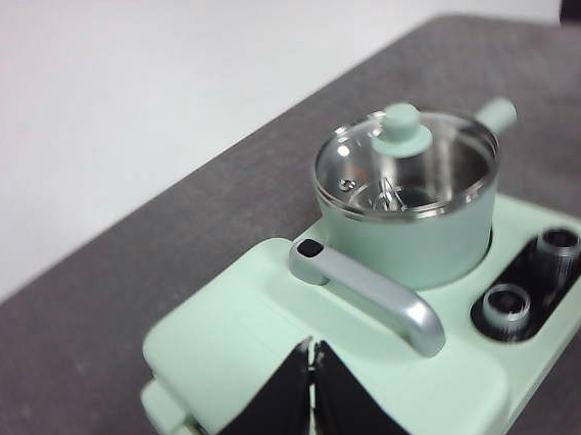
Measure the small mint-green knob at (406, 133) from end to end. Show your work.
Physical span: about 4.3 cm
Edge pixels: (381, 123), (430, 143)
Apparent span = sqrt((430 - 381)^2 + (143 - 123)^2) = 53 px
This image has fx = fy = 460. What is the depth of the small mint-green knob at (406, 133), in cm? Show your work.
Depth = focal length * physical span / apparent span = 460 * 4.3 / 53 = 37.3 cm
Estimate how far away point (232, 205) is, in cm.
65.0
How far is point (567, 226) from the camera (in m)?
0.408
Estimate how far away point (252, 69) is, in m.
0.745
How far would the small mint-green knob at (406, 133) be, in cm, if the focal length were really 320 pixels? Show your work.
Depth = focal length * physical span / apparent span = 320 * 4.3 / 53 = 26.0 cm
